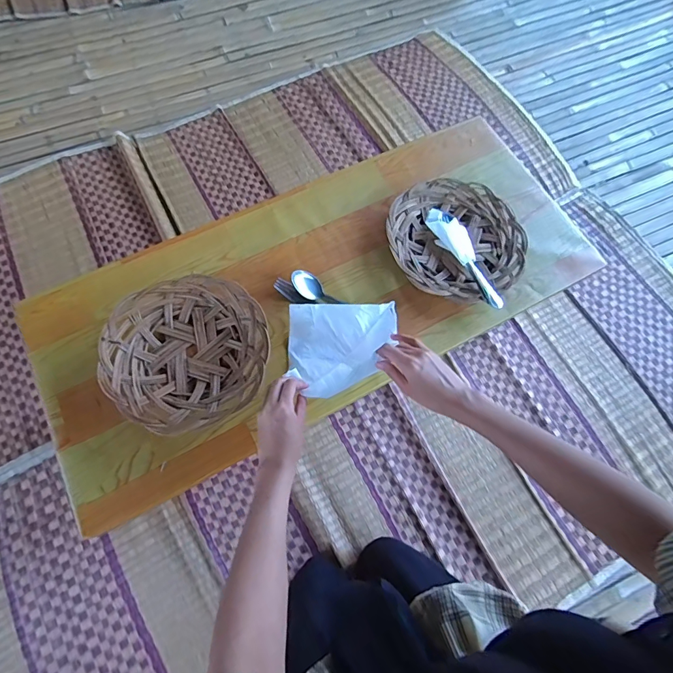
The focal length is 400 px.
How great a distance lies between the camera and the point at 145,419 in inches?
21.31

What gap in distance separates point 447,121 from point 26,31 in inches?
53.67

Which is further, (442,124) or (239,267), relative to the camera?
(442,124)

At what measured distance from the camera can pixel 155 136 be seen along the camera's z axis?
1.086 m

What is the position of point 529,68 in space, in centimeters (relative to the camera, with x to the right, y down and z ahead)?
(61.7, -86.7, 129.7)

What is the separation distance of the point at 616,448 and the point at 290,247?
0.844 m

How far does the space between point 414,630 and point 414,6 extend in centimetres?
173.9

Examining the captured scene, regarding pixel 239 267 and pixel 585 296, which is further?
pixel 585 296

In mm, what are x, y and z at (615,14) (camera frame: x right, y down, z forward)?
(959, -1119, 1402)

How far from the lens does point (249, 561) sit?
385mm

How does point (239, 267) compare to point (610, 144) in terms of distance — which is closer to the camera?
point (239, 267)

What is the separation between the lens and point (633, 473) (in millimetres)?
928

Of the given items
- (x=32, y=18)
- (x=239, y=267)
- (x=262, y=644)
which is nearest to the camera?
(x=262, y=644)

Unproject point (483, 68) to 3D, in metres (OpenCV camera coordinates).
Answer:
(0.465, -0.858, 1.274)

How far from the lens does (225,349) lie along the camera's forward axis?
0.618 metres

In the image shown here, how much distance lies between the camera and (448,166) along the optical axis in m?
0.781

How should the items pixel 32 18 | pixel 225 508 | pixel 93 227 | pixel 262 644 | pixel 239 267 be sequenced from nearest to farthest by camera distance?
pixel 262 644
pixel 239 267
pixel 225 508
pixel 93 227
pixel 32 18

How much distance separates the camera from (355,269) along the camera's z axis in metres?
0.679

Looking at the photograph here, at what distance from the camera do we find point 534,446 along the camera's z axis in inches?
16.95

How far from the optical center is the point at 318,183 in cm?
73.6

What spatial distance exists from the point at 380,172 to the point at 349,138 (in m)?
0.471

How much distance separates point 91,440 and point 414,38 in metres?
1.485

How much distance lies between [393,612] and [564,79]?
1.539 m
